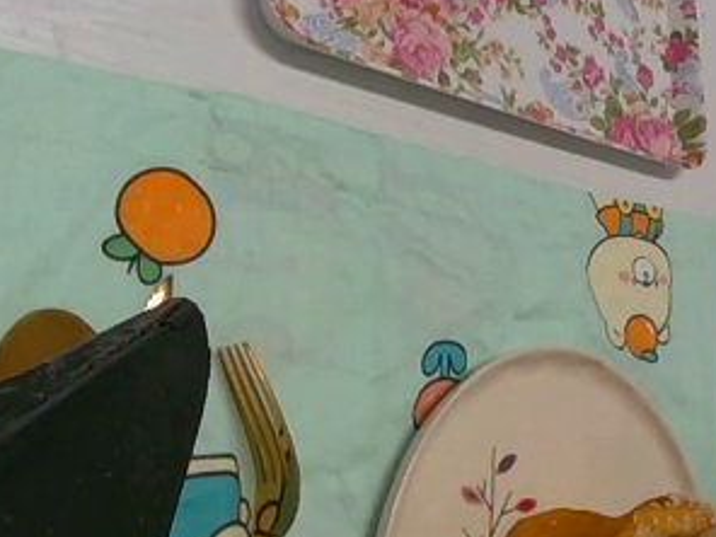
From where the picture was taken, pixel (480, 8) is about 448 millimeters away.
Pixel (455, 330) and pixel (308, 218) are 83 millimeters apart.
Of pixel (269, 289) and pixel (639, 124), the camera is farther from pixel (639, 124).
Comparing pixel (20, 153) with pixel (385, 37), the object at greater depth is pixel (385, 37).
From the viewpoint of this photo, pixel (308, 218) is 371 millimeters away.
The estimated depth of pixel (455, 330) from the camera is 405 millimeters.
